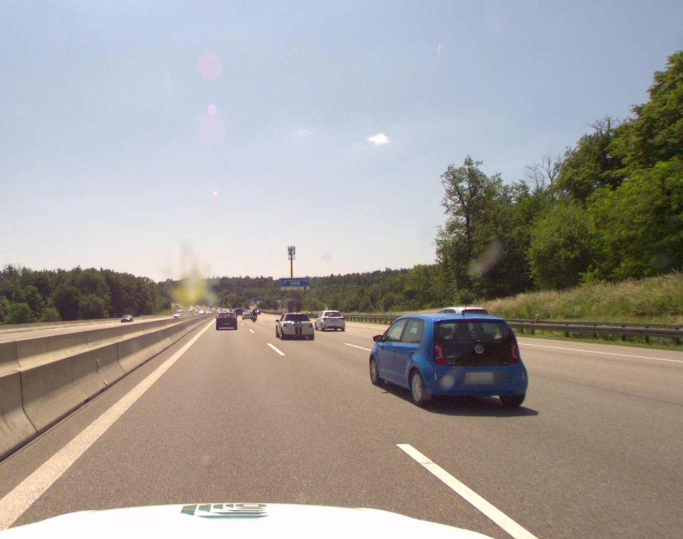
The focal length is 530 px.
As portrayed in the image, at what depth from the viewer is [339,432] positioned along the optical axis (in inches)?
257

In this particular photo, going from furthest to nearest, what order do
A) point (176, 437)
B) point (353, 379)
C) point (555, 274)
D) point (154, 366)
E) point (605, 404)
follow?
point (555, 274) > point (154, 366) > point (353, 379) > point (605, 404) > point (176, 437)

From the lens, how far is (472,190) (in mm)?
85389

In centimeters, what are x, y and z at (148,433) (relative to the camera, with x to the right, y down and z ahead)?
(-243, 203, 608)

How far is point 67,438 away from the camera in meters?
5.62

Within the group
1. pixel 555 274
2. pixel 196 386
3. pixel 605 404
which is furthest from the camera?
pixel 555 274

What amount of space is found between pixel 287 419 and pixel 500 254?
66.3 m

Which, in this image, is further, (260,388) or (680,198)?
(680,198)

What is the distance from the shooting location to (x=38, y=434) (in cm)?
568

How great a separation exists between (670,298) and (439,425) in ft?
83.5

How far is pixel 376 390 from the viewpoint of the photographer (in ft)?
33.3

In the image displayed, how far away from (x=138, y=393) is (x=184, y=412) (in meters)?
2.21

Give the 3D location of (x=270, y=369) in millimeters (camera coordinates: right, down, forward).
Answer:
(-1944, 2545, 13349)

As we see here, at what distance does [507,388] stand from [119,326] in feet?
61.2

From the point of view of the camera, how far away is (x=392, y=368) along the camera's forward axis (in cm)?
998

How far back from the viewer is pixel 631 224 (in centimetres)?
3808

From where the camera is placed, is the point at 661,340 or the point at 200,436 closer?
the point at 200,436

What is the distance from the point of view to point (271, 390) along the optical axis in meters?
9.77

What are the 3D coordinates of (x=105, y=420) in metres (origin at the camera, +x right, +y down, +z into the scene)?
(-3.31, 2.08, 6.67)

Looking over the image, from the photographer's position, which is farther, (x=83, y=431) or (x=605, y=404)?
(x=605, y=404)

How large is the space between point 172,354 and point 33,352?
6.66 meters

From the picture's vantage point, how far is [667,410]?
356 inches

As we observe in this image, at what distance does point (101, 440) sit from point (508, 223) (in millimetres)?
71922
